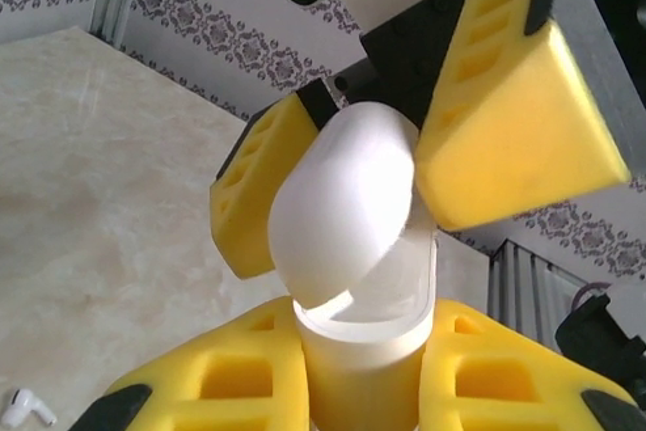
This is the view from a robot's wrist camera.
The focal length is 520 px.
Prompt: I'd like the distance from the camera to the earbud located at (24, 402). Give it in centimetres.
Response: Approximately 32.9 cm.

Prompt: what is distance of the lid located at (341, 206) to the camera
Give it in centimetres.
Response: Approximately 7.1 cm.

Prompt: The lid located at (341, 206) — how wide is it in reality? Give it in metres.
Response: Approximately 0.018 m.

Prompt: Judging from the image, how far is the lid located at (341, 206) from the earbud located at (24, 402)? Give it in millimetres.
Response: Approximately 371 mm.

